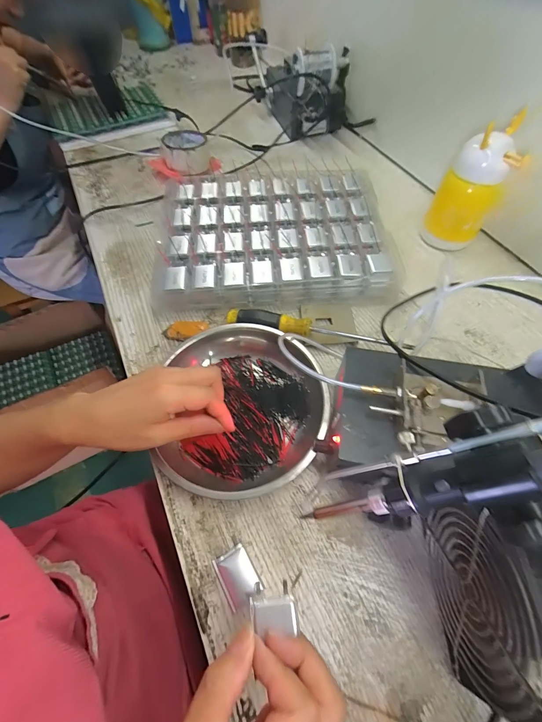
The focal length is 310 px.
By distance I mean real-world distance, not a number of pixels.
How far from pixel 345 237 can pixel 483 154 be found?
177 mm

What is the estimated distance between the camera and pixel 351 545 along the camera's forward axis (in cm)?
27.8

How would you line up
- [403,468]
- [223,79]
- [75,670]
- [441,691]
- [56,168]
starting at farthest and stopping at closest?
[223,79] → [56,168] → [441,691] → [75,670] → [403,468]

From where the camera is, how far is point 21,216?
688 millimetres

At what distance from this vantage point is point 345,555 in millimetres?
274

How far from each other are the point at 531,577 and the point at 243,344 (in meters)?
0.279

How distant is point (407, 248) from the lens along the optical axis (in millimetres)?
456

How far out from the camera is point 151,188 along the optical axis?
55.8cm

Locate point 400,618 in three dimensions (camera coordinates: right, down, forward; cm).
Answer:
(10.5, 20.9, 25.1)

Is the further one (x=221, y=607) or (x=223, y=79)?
(x=223, y=79)

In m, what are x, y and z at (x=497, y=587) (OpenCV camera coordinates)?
(0.137, 0.136, 0.186)

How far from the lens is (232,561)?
0.269 meters

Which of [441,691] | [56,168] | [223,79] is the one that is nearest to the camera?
[441,691]

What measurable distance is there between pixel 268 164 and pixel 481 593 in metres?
0.685

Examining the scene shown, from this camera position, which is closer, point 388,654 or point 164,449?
point 388,654

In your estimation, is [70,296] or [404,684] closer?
[404,684]

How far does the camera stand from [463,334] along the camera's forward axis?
390 mm

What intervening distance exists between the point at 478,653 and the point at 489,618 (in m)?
0.031

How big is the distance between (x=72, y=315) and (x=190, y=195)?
616mm

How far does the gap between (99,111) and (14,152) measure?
9.22 inches

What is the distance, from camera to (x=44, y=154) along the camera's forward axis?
640 millimetres

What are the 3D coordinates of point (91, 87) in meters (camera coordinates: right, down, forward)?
(-0.394, -0.600, 0.677)

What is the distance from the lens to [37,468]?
0.954 feet
